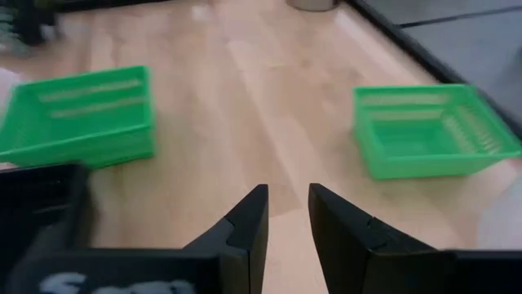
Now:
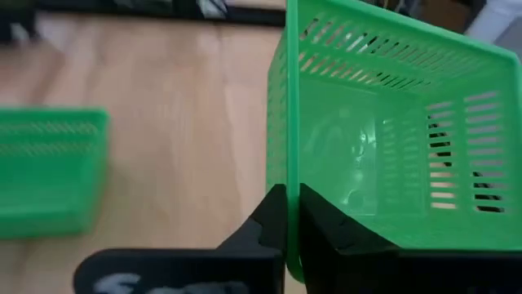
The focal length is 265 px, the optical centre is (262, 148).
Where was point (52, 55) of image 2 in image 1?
[77, 44]
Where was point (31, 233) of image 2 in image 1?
[116, 159]
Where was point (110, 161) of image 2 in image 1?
[153, 110]
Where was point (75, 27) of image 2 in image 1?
[86, 19]
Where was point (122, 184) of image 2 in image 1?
[168, 123]
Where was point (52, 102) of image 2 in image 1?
hidden
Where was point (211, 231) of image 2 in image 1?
[245, 142]
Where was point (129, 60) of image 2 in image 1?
[141, 37]
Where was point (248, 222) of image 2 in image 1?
on the gripper
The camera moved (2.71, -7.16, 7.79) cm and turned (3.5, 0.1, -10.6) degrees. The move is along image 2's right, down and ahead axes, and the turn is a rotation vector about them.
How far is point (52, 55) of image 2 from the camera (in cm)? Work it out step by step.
Match in image 1: (77, 44)
Lens distortion: small
Corrected for the turn = (77, 44) rotated by (-3.5, -0.1, 10.6) degrees = (101, 31)
Shift in x = 101 - 52 = 49 px
Pixels from centre = 101 - 262 = -161 px
Depth = (focal length * move right - pixels from centre * move ahead) / shift = (265 * 2.71 - (-161) * 7.79) / 49 = (718.15 - (-1254.19)) / 49 = 1972.34 / 49 = 40.3 cm
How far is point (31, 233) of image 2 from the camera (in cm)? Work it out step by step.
Match in image 1: (116, 159)
Lens distortion: small
Corrected for the turn = (116, 159) rotated by (-3.5, -0.1, 10.6) degrees = (114, 148)
Shift in y = 148 - 233 = -85 px
Pixels from centre = 148 - 148 = 0 px
Depth = (focal length * move down - pixels from centre * move ahead) / shift = (265 * (-7.16) - 0 * 7.79) / (-85) = (-1897.4 - 0) / (-85) = -1897.4 / (-85) = 22.3 cm
